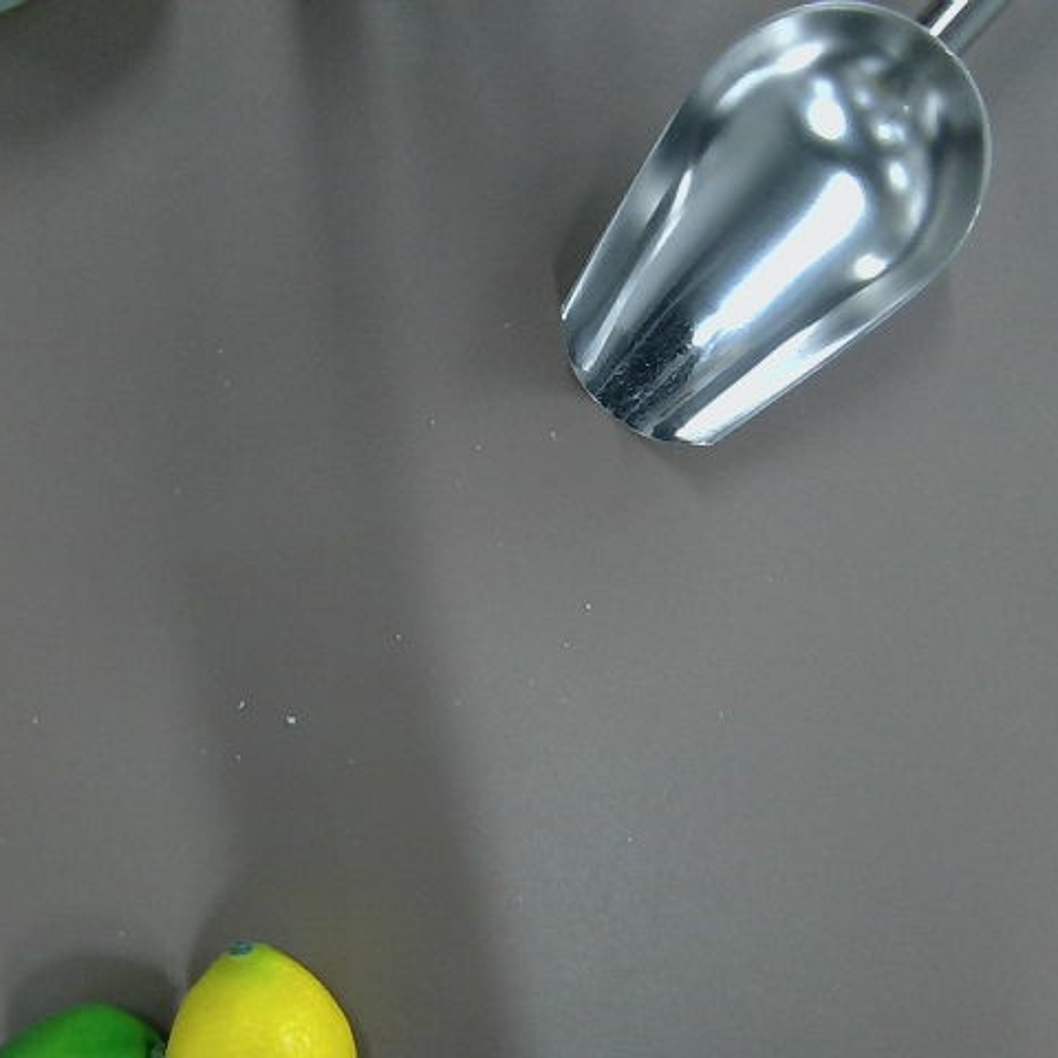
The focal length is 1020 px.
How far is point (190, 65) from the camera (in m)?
0.373
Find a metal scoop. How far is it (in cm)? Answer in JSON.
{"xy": [810, 188], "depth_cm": 33.6}
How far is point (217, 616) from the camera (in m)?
0.382
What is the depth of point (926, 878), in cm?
36.8
